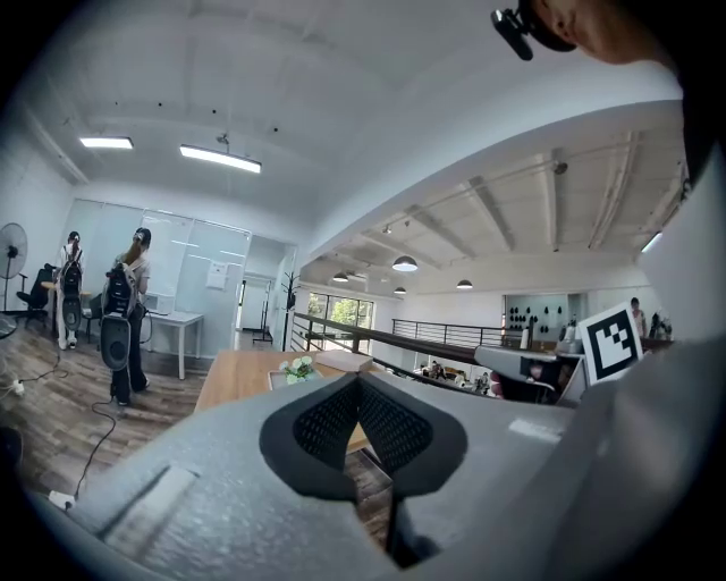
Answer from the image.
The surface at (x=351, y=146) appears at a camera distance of two hundred thirty-nine centimetres.
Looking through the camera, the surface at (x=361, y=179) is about two hundred twelve centimetres away.
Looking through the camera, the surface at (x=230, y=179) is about two hundred sixty-nine centimetres away.
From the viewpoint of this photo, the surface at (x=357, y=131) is two hundred twelve centimetres away.
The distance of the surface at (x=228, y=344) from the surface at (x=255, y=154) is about three hundred sixty-four centimetres.
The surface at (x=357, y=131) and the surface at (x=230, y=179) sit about two hundred seventy-one centimetres from each other.
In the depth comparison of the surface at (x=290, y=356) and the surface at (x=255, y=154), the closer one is the surface at (x=290, y=356).
